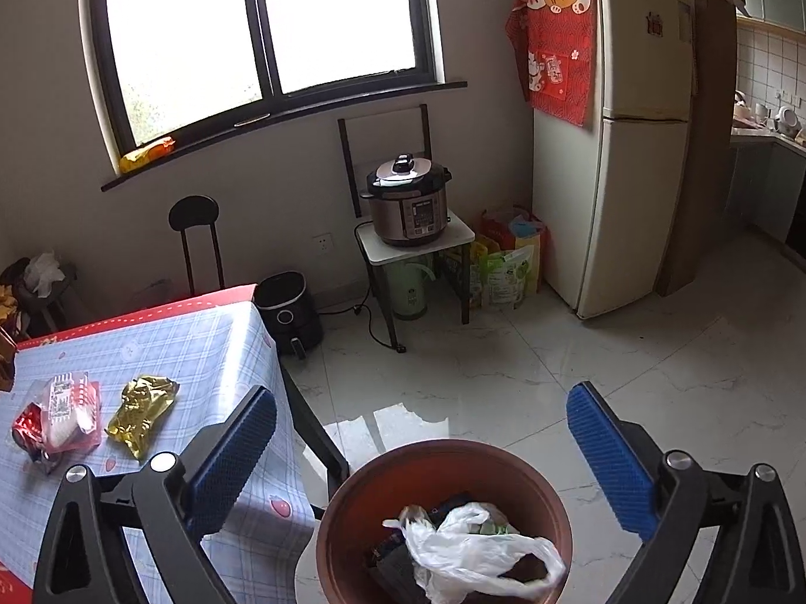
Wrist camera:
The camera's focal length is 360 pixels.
How broad is the pressure cooker? A rough figure will do. 28 centimeters.
What's the length of the vector from the fridge at x=605, y=179 to the brown round bin at x=426, y=473? A rough figure will do. 106 centimeters.
Would you say the brown round bin or the fridge is farther from the camera? The fridge.
